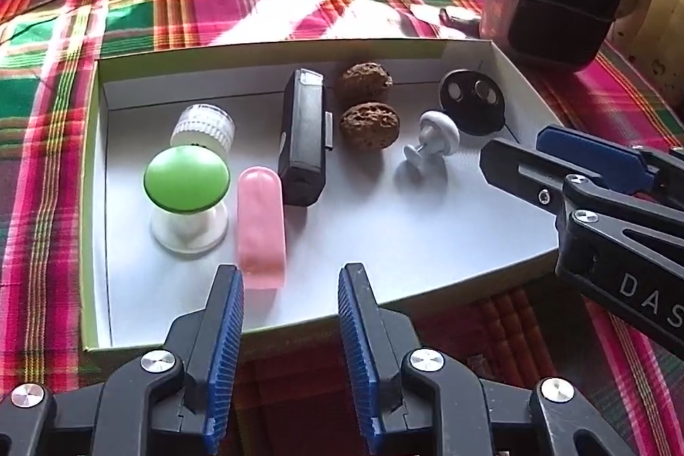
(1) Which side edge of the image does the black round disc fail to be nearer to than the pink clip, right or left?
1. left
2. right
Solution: 1
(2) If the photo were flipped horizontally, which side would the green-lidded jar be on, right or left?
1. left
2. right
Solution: 2
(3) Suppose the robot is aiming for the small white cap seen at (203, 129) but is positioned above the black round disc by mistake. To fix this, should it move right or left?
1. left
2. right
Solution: 1
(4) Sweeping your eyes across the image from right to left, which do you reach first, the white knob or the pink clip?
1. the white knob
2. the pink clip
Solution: 1
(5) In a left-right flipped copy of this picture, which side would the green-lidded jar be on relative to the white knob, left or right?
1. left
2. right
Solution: 2
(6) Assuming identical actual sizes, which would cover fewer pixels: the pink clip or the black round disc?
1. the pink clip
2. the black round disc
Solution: 2
